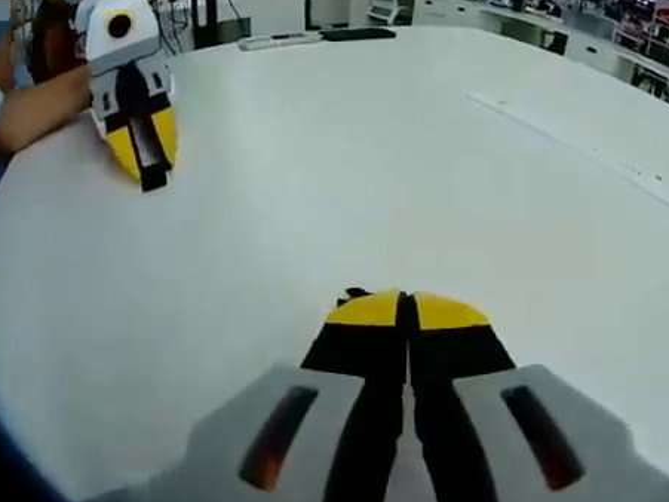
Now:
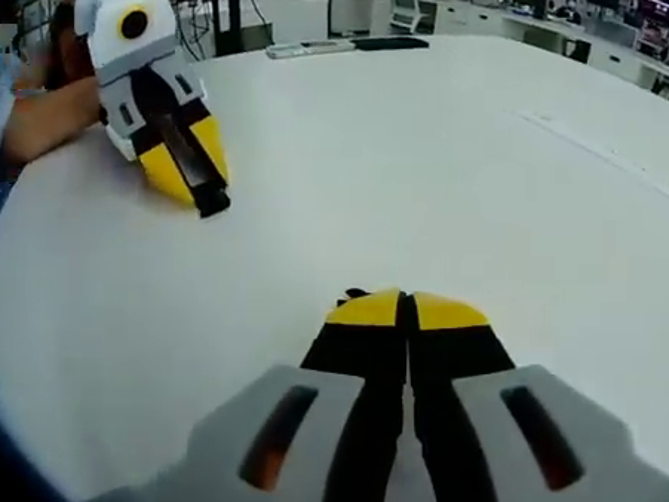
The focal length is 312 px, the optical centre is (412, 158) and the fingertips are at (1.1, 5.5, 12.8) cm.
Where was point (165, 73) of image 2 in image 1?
[145, 70]
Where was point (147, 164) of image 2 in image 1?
[114, 145]
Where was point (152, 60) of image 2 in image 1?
[135, 58]
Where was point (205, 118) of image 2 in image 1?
[166, 109]
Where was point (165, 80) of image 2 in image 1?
[143, 76]
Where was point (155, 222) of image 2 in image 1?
[138, 206]
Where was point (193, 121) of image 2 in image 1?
[155, 110]
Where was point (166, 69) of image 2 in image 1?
[147, 66]
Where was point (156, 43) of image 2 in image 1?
[139, 44]
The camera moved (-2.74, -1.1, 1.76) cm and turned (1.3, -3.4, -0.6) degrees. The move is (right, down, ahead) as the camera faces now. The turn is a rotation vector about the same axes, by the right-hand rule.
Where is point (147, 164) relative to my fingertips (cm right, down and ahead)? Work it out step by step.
In image 1: (114, 145)
Lens distortion: too large to triangulate
Estimated depth ≈ 14.7 cm
Right of the camera ≈ -17.0 cm
Down from the camera ≈ 0.4 cm
Offset = (right, down, depth) − fingertips = (-17.0, 0.4, 14.7) − (1.1, 5.5, 12.8) = (-18.1, -5.1, 1.9) cm
Would the fingertips close on that exact spot? no
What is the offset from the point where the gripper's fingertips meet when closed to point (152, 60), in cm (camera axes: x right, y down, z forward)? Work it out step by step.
In image 1: (135, 58)
Lens distortion: too large to triangulate
Estimated depth ≈ 17.3 cm
Right of the camera ≈ -20.5 cm
Down from the camera ≈ -7.8 cm
Offset = (right, down, depth) − fingertips = (-20.5, -7.8, 17.3) − (1.1, 5.5, 12.8) = (-21.6, -13.3, 4.5) cm
Would the fingertips close on that exact spot? no
